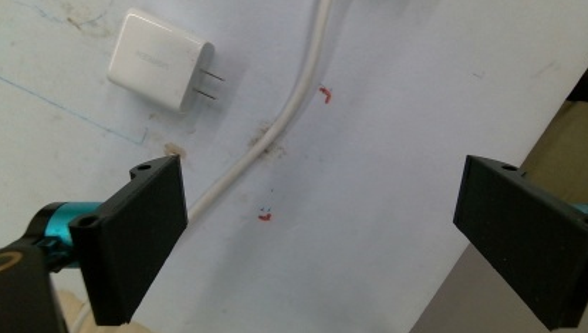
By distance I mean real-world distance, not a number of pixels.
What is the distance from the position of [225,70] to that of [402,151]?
0.134 metres

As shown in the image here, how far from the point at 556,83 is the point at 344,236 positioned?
177 mm

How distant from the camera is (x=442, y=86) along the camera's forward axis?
207mm

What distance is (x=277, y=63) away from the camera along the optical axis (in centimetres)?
20.6

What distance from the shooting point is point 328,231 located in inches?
8.99

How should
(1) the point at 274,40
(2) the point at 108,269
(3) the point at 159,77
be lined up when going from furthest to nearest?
(1) the point at 274,40, (3) the point at 159,77, (2) the point at 108,269

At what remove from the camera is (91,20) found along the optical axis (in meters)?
0.203

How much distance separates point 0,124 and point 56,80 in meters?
0.054

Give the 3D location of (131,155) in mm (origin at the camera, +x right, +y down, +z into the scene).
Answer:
(-117, -8, 220)

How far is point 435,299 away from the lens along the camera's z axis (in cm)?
23.7

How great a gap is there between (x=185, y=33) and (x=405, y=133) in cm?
15.5

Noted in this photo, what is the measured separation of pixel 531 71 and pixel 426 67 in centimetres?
7.0

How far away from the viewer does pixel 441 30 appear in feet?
0.657

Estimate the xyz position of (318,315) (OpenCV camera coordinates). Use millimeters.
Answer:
(19, 117, 242)

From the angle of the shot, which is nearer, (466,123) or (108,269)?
(108,269)

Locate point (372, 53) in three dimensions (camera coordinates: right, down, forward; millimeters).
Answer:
(52, -75, 204)

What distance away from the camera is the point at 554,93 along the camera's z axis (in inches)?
8.14

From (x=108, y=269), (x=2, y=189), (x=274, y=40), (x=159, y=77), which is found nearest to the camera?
(x=108, y=269)

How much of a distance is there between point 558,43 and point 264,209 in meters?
0.226

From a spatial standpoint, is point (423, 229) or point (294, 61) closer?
point (294, 61)

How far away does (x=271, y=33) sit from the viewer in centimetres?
20.2

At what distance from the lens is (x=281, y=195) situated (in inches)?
8.80

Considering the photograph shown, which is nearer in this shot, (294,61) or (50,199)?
(294,61)
